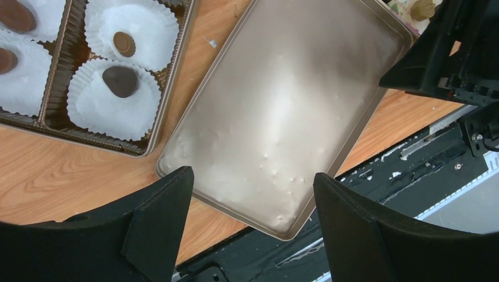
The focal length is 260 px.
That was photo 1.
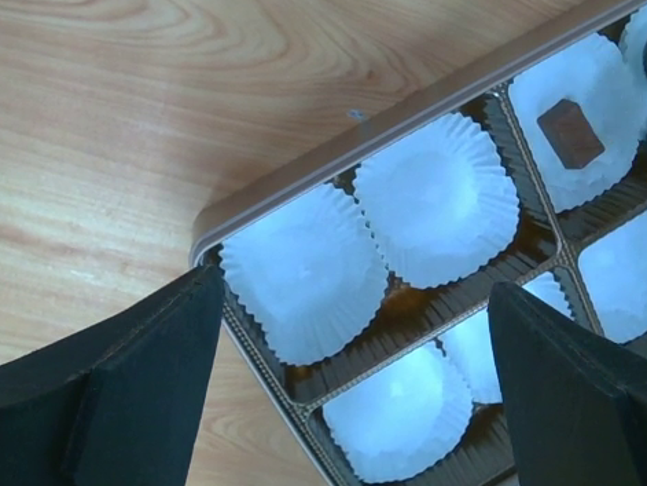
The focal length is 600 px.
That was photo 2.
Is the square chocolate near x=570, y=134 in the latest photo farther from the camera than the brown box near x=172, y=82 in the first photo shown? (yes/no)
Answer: Yes.
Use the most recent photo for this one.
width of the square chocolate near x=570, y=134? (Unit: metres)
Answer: 0.023 meters.
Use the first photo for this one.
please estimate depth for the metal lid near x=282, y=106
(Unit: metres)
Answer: 0.323 meters.
